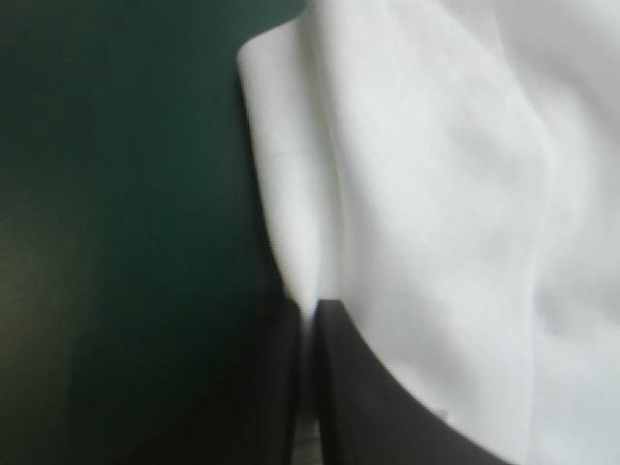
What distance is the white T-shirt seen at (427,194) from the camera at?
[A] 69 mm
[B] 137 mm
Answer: B
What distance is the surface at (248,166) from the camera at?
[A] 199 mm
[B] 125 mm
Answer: B
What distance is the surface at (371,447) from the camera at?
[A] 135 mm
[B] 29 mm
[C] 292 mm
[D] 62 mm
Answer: D
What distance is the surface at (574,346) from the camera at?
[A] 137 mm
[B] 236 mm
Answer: A
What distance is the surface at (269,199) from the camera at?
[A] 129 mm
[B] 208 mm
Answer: A
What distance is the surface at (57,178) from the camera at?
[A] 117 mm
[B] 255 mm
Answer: A
